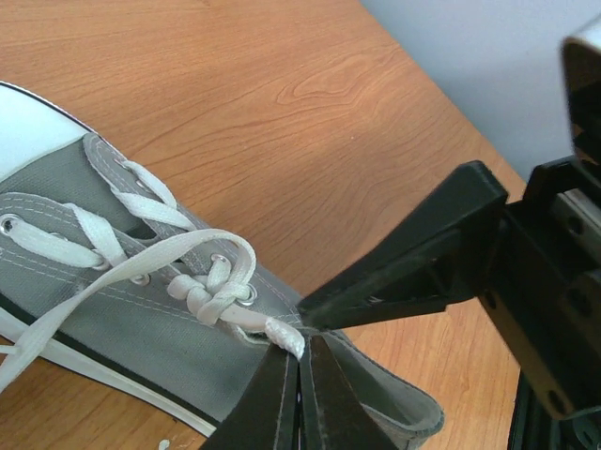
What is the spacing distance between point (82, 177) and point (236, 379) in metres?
0.106

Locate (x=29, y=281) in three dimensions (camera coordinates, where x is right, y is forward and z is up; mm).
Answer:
(-101, 137, -21)

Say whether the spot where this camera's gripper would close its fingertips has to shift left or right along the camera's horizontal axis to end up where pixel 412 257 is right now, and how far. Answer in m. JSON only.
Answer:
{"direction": "right", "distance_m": 0.036}

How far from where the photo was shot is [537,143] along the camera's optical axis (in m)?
0.569

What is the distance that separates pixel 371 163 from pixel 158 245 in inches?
10.16

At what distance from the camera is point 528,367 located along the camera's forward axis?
132 millimetres

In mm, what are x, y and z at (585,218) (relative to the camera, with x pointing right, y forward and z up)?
(85, 107, 2)

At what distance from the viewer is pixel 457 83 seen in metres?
0.591

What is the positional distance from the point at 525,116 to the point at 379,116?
308mm

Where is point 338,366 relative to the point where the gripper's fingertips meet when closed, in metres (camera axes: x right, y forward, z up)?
(0.008, -0.022, 0.006)

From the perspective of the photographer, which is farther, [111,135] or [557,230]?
[111,135]

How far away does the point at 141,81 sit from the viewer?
0.253 metres

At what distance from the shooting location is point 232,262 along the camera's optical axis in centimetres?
14.5

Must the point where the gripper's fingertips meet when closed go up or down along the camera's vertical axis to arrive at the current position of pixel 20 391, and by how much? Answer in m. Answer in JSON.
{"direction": "down", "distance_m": 0.031}

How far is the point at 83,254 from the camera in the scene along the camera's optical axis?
139mm

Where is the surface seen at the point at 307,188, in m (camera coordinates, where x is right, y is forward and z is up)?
(0.008, 0.288, 0.030)

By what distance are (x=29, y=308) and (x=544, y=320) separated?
187 mm

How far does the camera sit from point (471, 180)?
117mm

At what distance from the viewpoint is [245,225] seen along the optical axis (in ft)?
0.789

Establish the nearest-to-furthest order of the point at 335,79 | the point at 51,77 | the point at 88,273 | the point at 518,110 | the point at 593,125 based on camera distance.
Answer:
the point at 593,125 → the point at 88,273 → the point at 51,77 → the point at 335,79 → the point at 518,110

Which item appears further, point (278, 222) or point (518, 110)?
point (518, 110)

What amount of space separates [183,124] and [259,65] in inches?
4.71

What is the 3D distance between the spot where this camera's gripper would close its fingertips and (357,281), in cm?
3.6

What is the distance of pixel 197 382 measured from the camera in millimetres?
150

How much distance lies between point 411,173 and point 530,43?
0.327m

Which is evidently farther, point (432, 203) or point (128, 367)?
point (128, 367)

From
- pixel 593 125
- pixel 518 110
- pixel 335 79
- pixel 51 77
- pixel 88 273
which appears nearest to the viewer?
pixel 593 125
